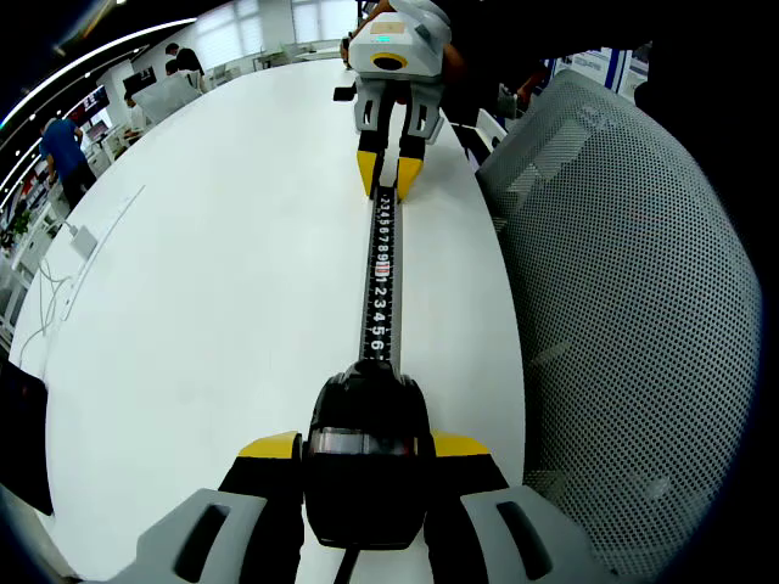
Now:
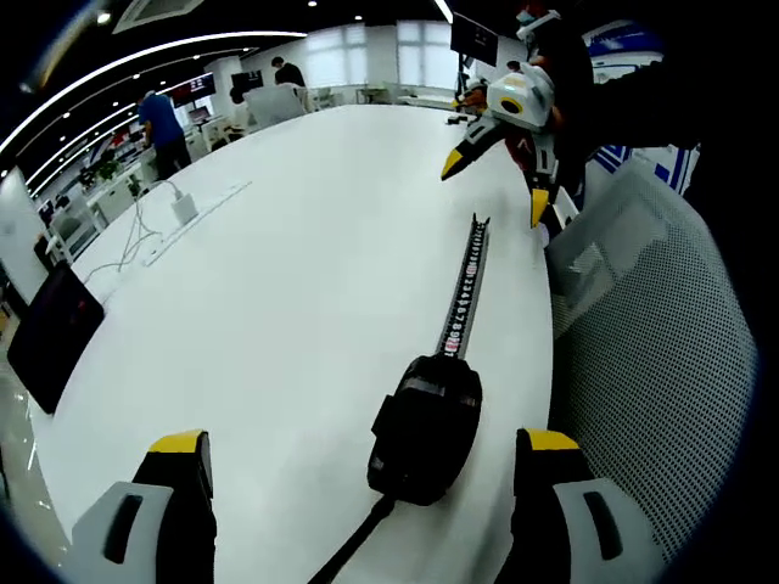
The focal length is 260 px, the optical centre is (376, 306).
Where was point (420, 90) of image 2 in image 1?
[319, 45]
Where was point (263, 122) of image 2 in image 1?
[158, 118]
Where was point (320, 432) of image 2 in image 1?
hidden
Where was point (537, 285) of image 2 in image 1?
[471, 220]
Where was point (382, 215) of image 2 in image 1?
[276, 181]
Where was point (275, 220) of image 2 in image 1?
[166, 223]
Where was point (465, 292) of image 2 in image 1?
[385, 248]
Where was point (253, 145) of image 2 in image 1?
[147, 146]
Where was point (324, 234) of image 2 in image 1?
[215, 222]
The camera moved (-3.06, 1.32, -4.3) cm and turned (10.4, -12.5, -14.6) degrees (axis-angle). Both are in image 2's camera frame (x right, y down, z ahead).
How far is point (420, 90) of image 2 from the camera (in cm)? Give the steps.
Match in image 1: (319, 45)
Lens distortion: too large to triangulate
Depth by eye ≈ 310.6 cm
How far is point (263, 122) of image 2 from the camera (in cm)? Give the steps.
Match in image 1: (158, 118)
Lens distortion: too large to triangulate
Depth by eye ≈ 117.9 cm
